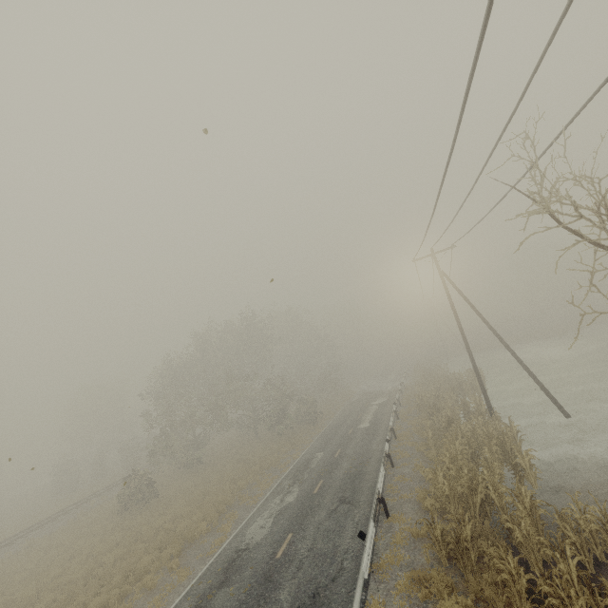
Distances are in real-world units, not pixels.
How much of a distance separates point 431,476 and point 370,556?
427 cm

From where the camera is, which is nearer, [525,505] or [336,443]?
[525,505]

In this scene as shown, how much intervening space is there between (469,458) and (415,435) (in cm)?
708

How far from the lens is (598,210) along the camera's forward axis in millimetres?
4859

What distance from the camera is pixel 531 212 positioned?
509 cm

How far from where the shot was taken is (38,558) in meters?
19.5

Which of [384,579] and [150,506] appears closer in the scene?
[384,579]

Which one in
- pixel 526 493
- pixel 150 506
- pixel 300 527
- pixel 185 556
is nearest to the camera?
pixel 526 493

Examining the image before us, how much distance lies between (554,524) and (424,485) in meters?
5.40

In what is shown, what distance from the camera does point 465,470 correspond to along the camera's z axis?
1245 centimetres

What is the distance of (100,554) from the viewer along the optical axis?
17.6m

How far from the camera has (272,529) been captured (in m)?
14.5

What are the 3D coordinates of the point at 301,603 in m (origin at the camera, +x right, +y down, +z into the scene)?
(-0.07, 9.39, 9.52)

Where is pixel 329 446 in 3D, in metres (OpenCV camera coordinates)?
(2.03, 11.55, 24.56)

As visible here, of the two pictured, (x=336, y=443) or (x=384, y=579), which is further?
(x=336, y=443)

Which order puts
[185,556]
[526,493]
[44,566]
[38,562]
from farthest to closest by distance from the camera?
[38,562] > [44,566] > [185,556] > [526,493]
